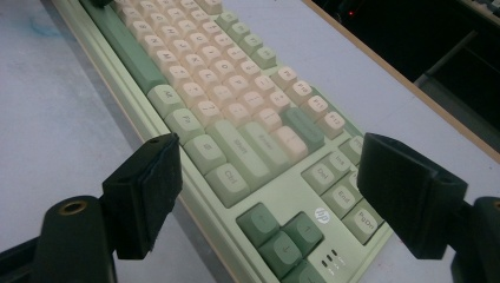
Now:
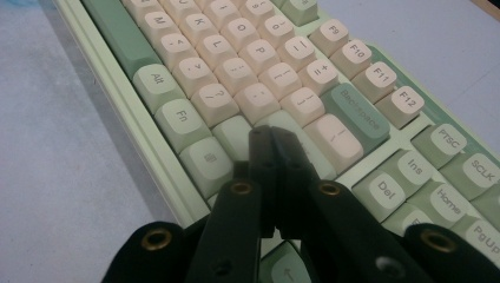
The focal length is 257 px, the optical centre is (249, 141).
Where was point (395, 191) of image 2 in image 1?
[328, 174]
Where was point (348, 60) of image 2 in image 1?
[296, 93]
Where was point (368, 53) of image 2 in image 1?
[309, 90]
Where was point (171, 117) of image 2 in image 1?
[179, 119]
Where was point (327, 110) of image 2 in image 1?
[283, 123]
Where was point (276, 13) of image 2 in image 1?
[248, 59]
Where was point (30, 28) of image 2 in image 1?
[55, 53]
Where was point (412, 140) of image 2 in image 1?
[339, 147]
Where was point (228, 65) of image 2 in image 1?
[216, 89]
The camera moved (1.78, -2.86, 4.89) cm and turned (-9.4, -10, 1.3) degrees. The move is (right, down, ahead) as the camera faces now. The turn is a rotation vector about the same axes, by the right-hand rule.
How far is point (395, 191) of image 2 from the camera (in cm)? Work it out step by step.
Match in image 1: (328, 174)
Lens distortion: small
Corrected for the turn = (328, 174) rotated by (9.4, 10, -1.3) degrees = (380, 130)
Shift in y = 130 − 191 = -61 px
Pixels from centre = 130 − 141 = -11 px
Depth = (focal length × move down − pixels from centre × move ahead) / shift = (257 × (-2.86) − (-11) × 4.89) / (-61) = (-735.02 − (-53.79)) / (-61) = -681.23 / (-61) = 11.2 cm
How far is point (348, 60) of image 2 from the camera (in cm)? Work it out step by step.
Match in image 1: (296, 93)
Lens distortion: small
Corrected for the turn = (296, 93) rotated by (9.4, 10, -1.3) degrees = (346, 42)
Shift in y = 42 − 60 = -18 px
Pixels from centre = 42 − 141 = -99 px
Depth = (focal length × move down − pixels from centre × move ahead) / shift = (257 × (-2.86) − (-99) × 4.89) / (-18) = (-735.02 − (-484.11)) / (-18) = -250.91 / (-18) = 13.9 cm
